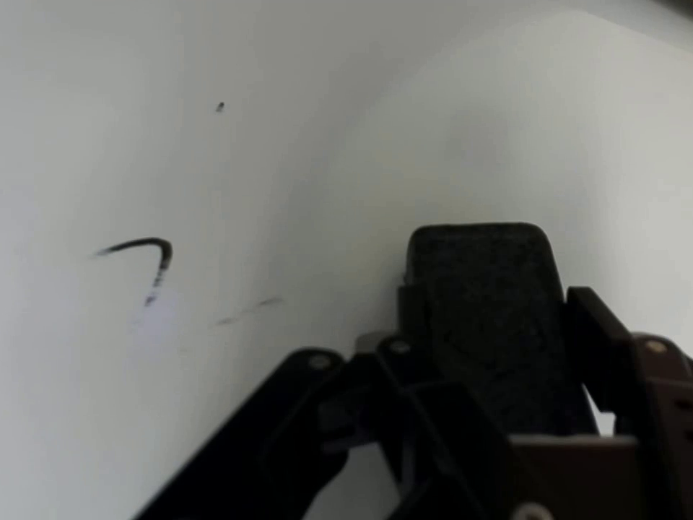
Seen from the camera, the black eraser near 486,274 lies at a depth of 16.6 cm.
The camera's distance to the whiteboard near 59,404 comes out to 15.8 cm.
The z-distance from the camera to the spot at pixel 107,107 is 20.0 cm.
Straight-line distance, the black eraser near 486,274 to the spot at pixel 333,247: 5.7 cm.
The camera depth at the spot at pixel 229,24 is 23.2 cm.
